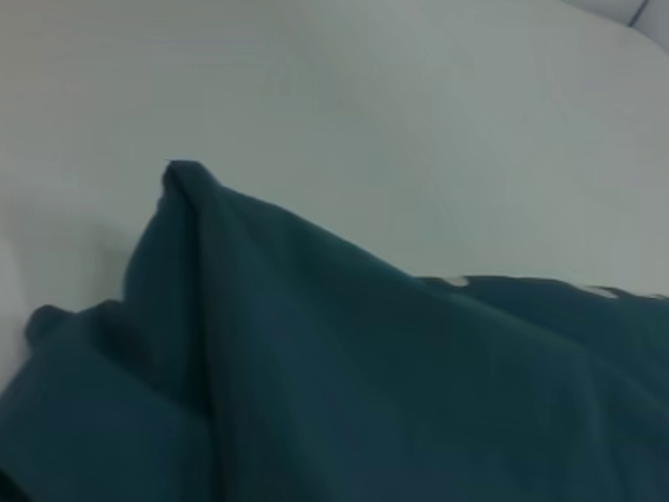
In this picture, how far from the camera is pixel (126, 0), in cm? Estimated at 56.6 cm.
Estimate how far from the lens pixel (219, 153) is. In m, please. It's about 0.467 m away.
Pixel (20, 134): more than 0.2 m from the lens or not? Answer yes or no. Yes
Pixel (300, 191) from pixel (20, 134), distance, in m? Straight line: 0.133 m.
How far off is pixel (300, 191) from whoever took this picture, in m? Roughly 0.473 m.
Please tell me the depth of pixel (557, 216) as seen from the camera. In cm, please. Close to 60.1 cm.
